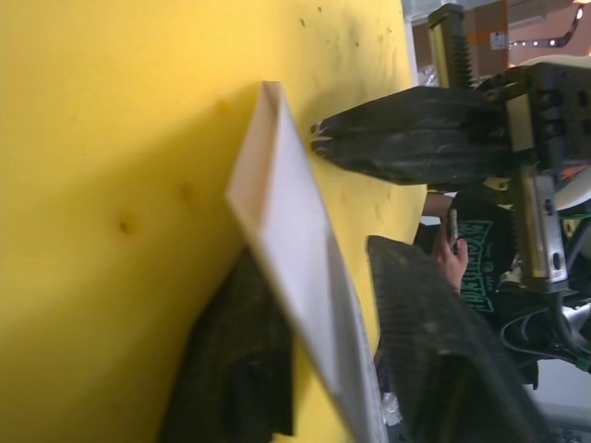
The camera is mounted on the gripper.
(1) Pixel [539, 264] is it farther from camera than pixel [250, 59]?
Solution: yes
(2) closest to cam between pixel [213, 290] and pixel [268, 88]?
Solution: pixel [213, 290]
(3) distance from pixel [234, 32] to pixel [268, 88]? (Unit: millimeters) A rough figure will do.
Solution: 15 mm
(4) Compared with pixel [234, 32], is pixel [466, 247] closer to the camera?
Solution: no
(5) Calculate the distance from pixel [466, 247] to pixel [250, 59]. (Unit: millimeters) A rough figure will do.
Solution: 939 mm
